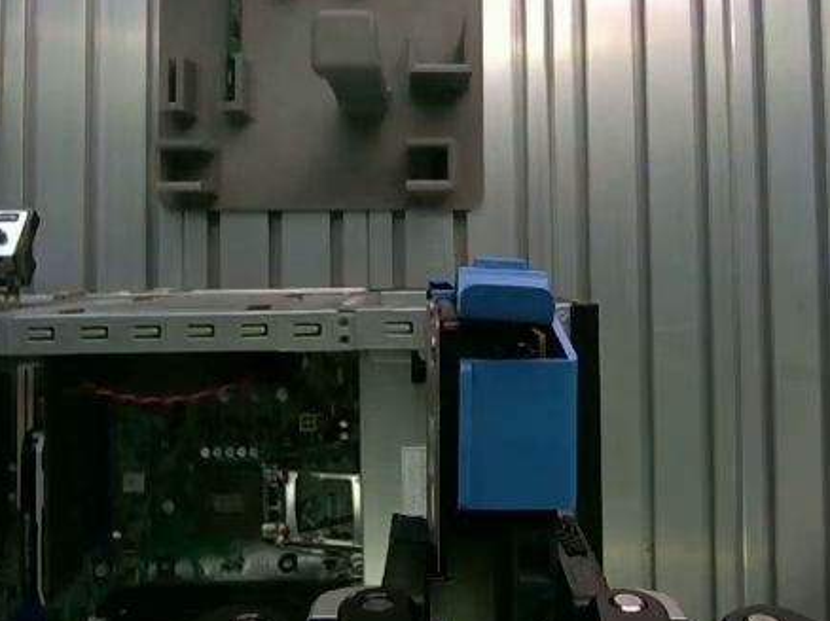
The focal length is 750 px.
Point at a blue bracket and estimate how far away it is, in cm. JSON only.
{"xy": [514, 402], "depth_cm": 12.7}
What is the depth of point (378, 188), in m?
0.478
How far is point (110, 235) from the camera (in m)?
0.477
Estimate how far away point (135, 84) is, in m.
0.480
